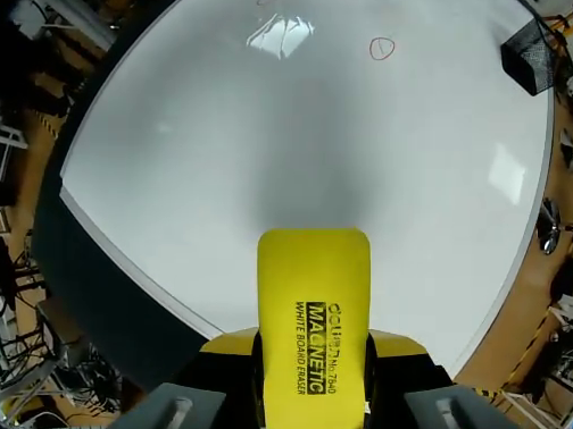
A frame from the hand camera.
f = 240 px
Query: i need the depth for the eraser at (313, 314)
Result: 9.4 centimetres
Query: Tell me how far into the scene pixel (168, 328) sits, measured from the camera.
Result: 21.0 centimetres
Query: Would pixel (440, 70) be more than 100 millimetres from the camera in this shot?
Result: Yep
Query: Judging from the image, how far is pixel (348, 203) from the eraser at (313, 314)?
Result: 12.2 centimetres
